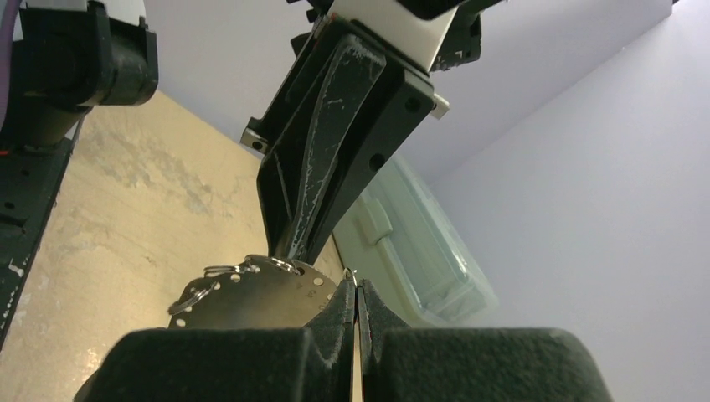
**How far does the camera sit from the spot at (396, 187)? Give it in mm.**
763 mm.

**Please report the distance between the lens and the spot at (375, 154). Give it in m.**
0.183 m.

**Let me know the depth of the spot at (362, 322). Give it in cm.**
9.4 cm.

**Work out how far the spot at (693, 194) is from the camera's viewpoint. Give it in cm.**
68.3 cm.

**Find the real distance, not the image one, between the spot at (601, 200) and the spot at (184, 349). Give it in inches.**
35.7 in.

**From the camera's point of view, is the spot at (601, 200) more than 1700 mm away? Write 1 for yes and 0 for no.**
0

